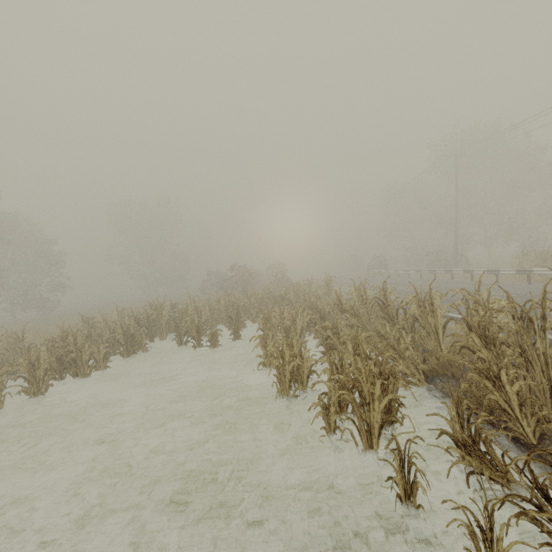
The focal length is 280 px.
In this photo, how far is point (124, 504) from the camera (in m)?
4.45

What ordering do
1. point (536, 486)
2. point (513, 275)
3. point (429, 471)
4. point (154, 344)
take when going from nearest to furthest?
point (536, 486) → point (429, 471) → point (154, 344) → point (513, 275)

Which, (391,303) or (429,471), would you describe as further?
(391,303)

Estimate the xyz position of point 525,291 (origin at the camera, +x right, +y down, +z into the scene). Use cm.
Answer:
(1116, 67, 1234)

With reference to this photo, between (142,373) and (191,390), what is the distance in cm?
290

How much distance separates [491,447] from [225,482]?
12.9 feet

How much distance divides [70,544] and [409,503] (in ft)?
15.1

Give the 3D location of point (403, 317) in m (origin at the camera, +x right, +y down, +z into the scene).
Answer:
(3.40, 1.12, 7.37)

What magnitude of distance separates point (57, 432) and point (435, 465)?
8.53 m

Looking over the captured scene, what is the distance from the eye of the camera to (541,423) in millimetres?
3553

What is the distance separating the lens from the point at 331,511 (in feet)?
12.7

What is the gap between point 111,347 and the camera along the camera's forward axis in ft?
39.0

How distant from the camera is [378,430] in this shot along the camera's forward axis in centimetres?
412

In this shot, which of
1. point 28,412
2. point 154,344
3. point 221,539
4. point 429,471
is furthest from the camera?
point 154,344

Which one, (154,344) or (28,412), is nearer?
(28,412)

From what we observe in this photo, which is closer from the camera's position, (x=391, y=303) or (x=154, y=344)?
(x=391, y=303)

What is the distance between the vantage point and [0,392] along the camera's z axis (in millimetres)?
7477

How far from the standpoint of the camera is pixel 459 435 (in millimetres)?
3551

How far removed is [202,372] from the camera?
10125 millimetres

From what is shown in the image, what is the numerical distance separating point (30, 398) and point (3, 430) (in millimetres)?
1238

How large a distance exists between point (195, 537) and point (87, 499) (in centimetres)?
228

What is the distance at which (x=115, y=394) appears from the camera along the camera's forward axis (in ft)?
29.0
